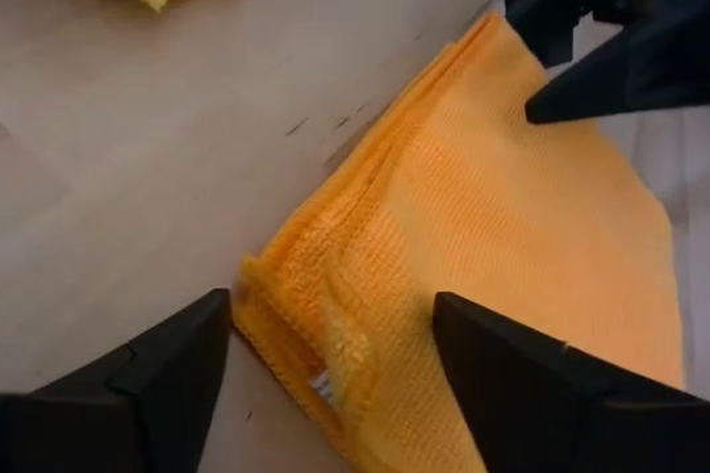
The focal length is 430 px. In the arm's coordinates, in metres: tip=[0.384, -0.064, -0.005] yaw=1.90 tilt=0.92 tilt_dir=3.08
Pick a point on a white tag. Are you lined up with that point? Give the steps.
White tag: at (320, 382)
Where the gripper would land if it went straight down: (338, 315)
Offset right in the picture ≈ -0.001 m
Offset up in the picture ≈ -0.015 m
Picture right, in the arm's axes = (cos(yaw), sin(yaw)) = (cos(1.90), sin(1.90)) = (-0.323, 0.946)
Picture up, in the arm's axes = (-sin(yaw), cos(yaw)) = (-0.946, -0.323)
Move = offset right × picture right + offset up × picture up = -0.001 × (-0.323, 0.946) + (-0.015) × (-0.946, -0.323) = (0.015, 0.004) m
Goal = tip + move = (0.384, -0.064) + (0.015, 0.004) = (0.399, -0.060) m
Length of the move = √(0.015² + 0.004²) = 0.016 m
Lined up (within 0.02 m)? 0.016 < 0.02, so yes
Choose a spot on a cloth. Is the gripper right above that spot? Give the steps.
Cloth: at (489, 208)
Where the gripper would land if it went straight down: (338, 315)
Offset right in the picture ≈ 0.063 m
Offset up in the picture ≈ 0.047 m
Picture right, in the arm's axes = (cos(yaw), sin(yaw)) = (cos(1.90), sin(1.90)) = (-0.323, 0.946)
Picture up, in the arm's axes = (-sin(yaw), cos(yaw)) = (-0.946, -0.323)
Move = offset right × picture right + offset up × picture up = 0.063 × (-0.323, 0.946) + 0.047 × (-0.946, -0.323) = (-0.065, 0.044) m
Goal = tip + move = (0.384, -0.064) + (-0.065, 0.044) = (0.319, -0.020) m
Length of the move = √((-0.065)² + 0.044²) = 0.078 m
Lined up (within 0.02 m)? 0.078 ≥ 0.02, so no
